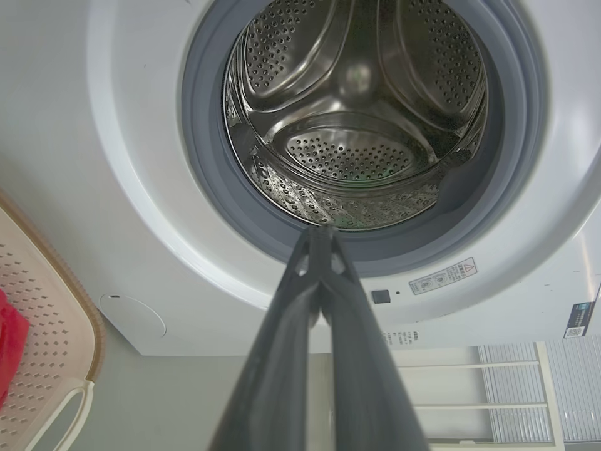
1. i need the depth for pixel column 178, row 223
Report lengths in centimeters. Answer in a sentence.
Pixel column 178, row 223 has a depth from the camera of 40.2 centimeters.
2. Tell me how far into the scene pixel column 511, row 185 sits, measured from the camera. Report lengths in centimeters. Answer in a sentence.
By my estimate, pixel column 511, row 185 is 28.8 centimeters from the camera.
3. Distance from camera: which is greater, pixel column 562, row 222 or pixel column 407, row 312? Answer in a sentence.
Comparing pixel column 407, row 312 and pixel column 562, row 222, the more distant object is pixel column 407, row 312.
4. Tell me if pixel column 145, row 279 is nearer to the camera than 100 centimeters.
yes
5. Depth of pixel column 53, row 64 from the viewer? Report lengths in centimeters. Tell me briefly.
Pixel column 53, row 64 is at a depth of 29.3 centimeters.
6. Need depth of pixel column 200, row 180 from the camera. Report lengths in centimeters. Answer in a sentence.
Seen from the camera, pixel column 200, row 180 lies at a depth of 35.8 centimeters.
